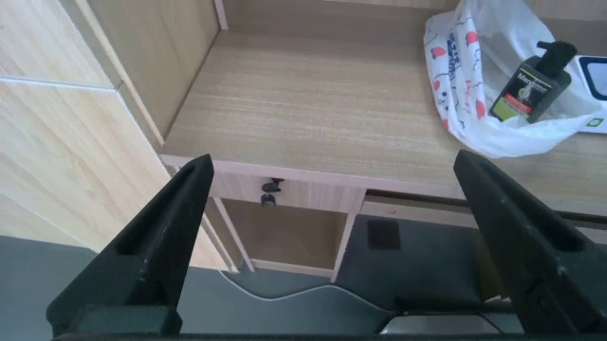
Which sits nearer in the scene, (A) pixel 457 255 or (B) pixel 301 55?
(B) pixel 301 55

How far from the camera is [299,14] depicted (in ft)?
2.232

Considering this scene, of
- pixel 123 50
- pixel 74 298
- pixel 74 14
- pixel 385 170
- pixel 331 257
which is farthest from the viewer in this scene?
pixel 331 257

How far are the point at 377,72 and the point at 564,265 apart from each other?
21.94 inches

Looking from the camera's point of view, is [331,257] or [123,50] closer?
[123,50]

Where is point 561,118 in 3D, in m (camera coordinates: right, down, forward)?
(0.347, -0.073, 0.402)

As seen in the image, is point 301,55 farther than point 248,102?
Yes

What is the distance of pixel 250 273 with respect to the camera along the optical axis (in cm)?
108.2

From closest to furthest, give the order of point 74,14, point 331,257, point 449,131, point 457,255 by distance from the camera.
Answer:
1. point 74,14
2. point 449,131
3. point 331,257
4. point 457,255

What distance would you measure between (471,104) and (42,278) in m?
1.431

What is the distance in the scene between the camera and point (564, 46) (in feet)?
1.324

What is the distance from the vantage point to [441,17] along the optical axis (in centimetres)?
58.7

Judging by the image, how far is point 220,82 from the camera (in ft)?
1.822

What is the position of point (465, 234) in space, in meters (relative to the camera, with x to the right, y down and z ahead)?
(0.634, 0.233, 1.172)

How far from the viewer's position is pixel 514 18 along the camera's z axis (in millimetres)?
510

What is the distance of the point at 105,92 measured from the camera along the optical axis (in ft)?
1.274

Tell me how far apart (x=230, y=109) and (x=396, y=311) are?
861 millimetres

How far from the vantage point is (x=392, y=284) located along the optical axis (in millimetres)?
1056

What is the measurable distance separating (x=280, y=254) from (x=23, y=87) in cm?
75.9

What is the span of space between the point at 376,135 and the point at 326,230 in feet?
1.964

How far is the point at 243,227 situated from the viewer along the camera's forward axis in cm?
85.9

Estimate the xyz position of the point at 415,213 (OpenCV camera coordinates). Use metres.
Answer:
(0.211, 0.072, 0.559)

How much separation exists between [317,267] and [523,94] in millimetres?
722
